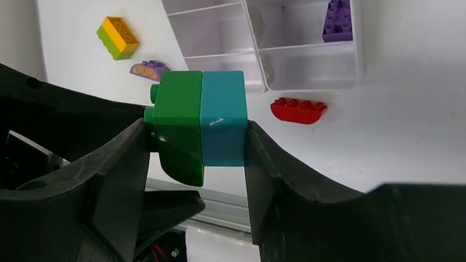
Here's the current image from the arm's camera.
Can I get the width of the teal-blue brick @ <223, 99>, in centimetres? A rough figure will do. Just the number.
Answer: 2
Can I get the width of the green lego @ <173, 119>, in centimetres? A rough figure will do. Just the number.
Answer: 2
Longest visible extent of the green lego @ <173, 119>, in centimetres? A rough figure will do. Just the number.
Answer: 5
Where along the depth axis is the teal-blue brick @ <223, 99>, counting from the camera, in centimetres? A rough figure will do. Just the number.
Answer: 14
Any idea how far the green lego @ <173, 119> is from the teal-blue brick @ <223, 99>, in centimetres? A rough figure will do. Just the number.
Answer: 2
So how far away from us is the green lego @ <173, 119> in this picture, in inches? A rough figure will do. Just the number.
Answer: 5
